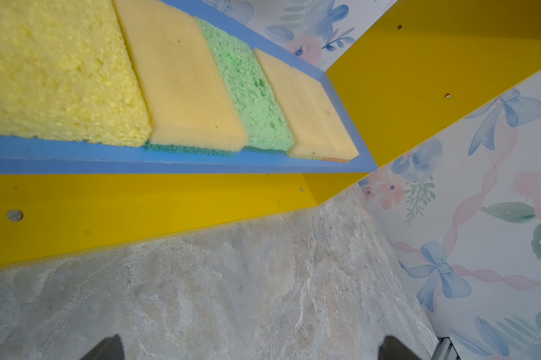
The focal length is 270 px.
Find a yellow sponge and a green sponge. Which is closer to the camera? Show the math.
Yellow sponge: at (323, 141), depth ≈ 28.6 cm
Green sponge: at (246, 84), depth ≈ 23.3 cm
Depths: 23.3 < 28.6
Answer: green sponge
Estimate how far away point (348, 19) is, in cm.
65.8
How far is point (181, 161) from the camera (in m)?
0.169
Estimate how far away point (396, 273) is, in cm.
67.0
